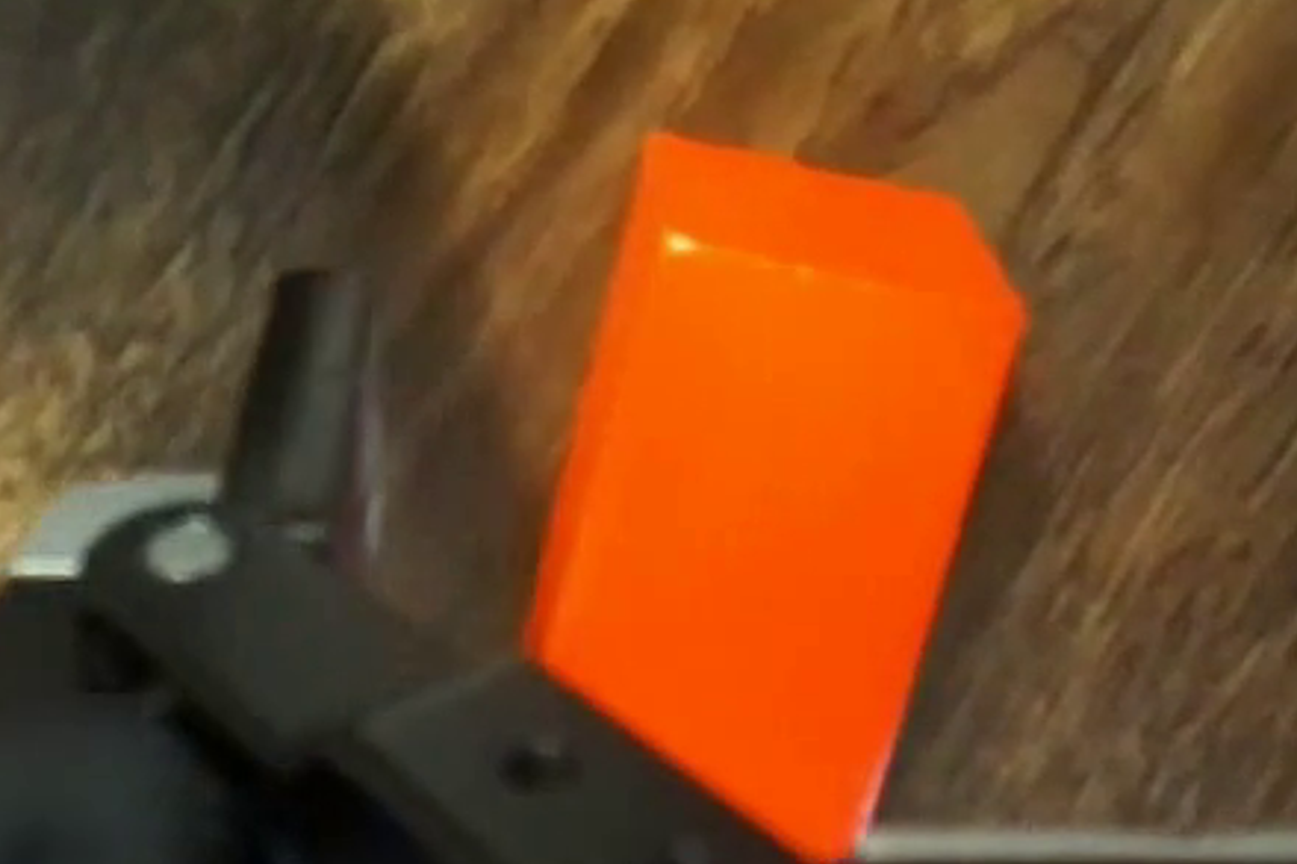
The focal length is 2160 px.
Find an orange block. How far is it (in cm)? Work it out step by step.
Location: (809, 337)
Opposite edges: (574, 449), (953, 547)
Apparent size = √((953 - 574)² + (547 - 449)²) = 391 px
True size ≈ 3.0 cm
Distance from the camera = focal length · true size / apparent size = 2160 · 3.0 / 391 = 16.6 cm
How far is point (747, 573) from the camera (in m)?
0.166
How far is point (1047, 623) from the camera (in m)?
0.205
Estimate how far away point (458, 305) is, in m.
0.197
